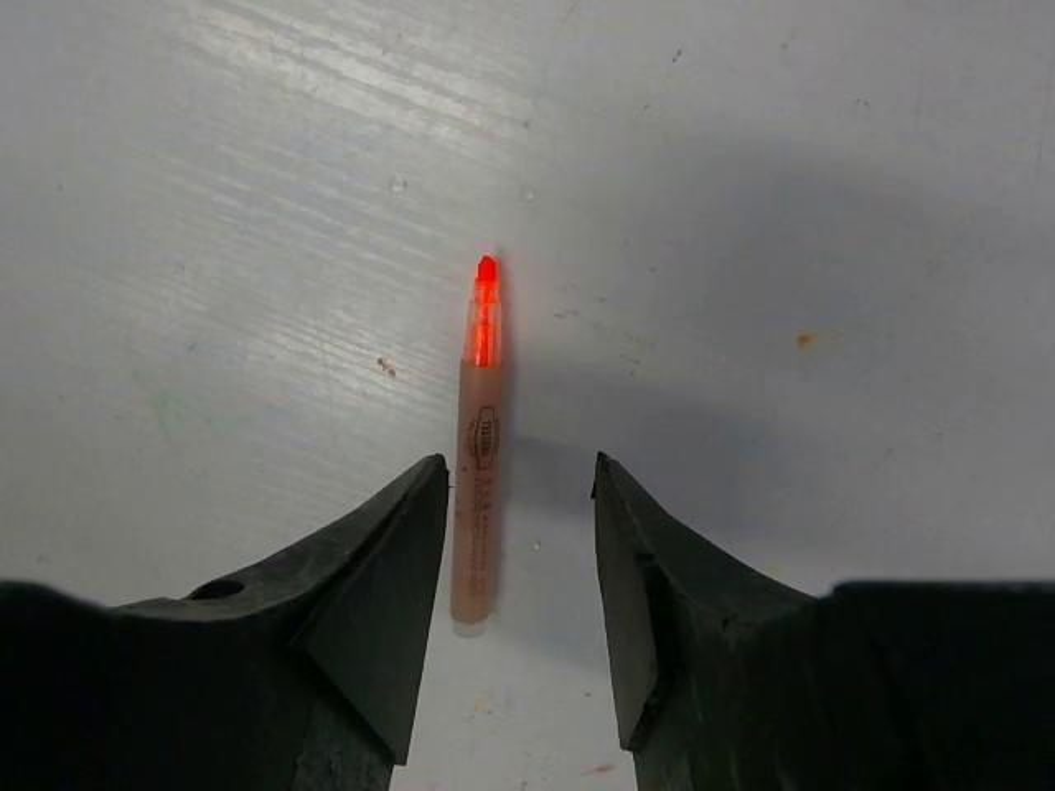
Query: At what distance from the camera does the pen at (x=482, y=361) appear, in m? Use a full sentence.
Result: Looking through the camera, the pen at (x=482, y=361) is about 0.163 meters away.
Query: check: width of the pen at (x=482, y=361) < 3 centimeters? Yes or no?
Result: Yes
